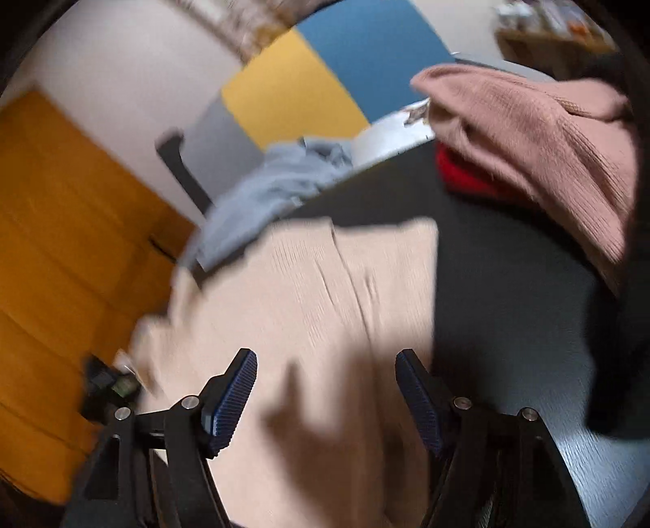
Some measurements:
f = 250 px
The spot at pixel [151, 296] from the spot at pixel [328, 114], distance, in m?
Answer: 1.186 meters.
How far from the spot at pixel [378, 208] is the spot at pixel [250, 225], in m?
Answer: 0.522 meters.
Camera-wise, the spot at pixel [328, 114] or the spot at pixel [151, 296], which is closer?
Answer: The spot at pixel [328, 114].
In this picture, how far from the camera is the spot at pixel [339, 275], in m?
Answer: 0.196 meters.
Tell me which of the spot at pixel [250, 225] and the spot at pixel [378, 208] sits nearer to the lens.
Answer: The spot at pixel [378, 208].
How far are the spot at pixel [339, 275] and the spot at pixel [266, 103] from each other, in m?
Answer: 0.797 meters.
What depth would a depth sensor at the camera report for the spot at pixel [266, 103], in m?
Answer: 0.670 meters.
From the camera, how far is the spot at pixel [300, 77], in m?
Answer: 0.588 meters.
